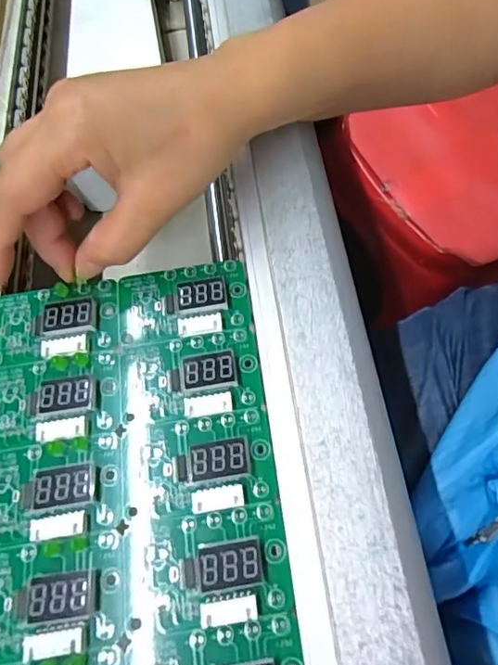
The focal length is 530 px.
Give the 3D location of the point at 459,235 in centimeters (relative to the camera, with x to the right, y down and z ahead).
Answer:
(24.4, -11.5, 59.7)

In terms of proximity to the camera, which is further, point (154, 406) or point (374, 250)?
point (374, 250)

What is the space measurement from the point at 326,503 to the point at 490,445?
0.565 ft

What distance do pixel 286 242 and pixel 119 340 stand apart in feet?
0.300

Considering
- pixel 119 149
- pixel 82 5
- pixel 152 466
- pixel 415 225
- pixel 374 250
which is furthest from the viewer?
pixel 374 250

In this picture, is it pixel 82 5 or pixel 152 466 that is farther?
pixel 82 5

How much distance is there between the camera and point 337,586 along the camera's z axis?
20.6 centimetres

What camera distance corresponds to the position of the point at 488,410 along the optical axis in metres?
0.348

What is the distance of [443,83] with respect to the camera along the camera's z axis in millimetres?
284

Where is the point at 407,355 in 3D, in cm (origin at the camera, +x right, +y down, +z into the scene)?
(12.2, 1.4, 41.4)

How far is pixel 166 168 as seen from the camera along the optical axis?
0.217 metres

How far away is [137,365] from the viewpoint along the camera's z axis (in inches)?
9.82

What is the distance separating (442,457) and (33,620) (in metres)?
0.252

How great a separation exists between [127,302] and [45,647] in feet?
0.437

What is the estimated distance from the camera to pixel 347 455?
0.719ft

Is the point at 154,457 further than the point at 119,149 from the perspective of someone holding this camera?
Yes

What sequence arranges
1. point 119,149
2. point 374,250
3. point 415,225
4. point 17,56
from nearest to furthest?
1. point 119,149
2. point 17,56
3. point 415,225
4. point 374,250

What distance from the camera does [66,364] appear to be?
0.252 metres

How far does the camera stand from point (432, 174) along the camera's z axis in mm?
628

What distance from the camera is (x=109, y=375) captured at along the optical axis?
24.9cm

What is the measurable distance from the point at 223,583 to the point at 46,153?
0.174 m

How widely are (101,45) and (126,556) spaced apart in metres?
0.370

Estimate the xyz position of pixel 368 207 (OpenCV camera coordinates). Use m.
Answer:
(0.155, -0.165, 0.663)
